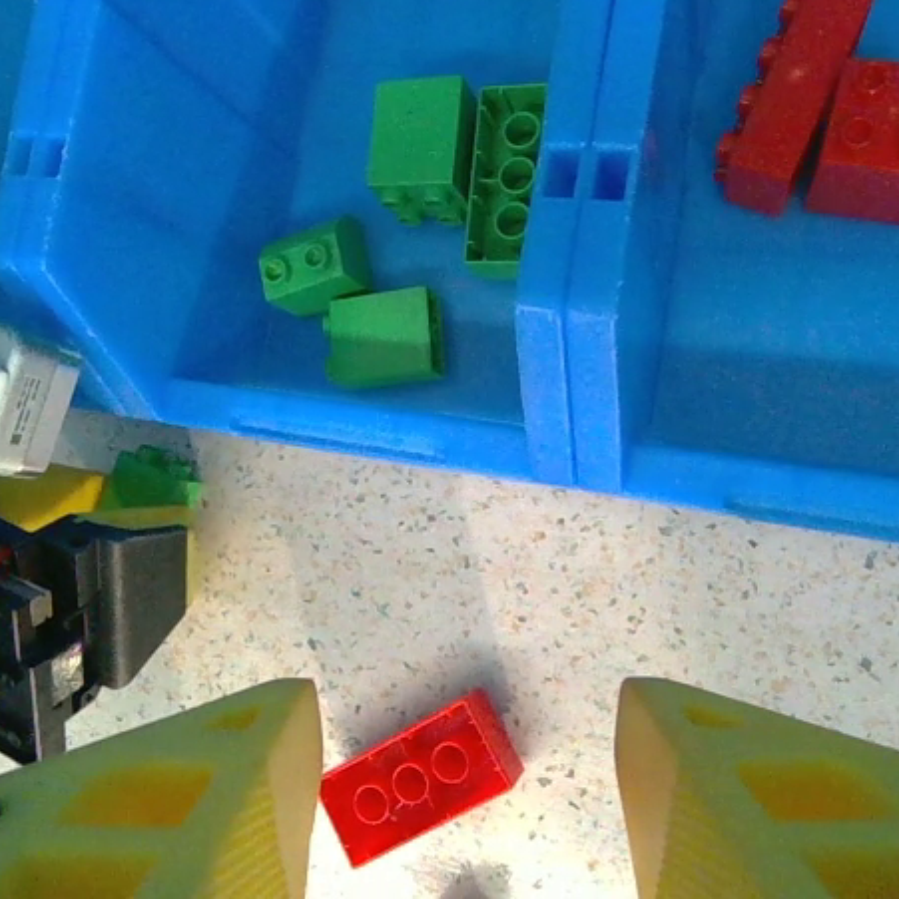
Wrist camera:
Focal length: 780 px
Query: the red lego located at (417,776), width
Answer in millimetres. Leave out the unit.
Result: 31
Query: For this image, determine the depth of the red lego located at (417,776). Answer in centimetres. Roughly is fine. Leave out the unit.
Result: 26
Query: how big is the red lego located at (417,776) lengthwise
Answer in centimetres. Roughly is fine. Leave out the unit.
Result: 7
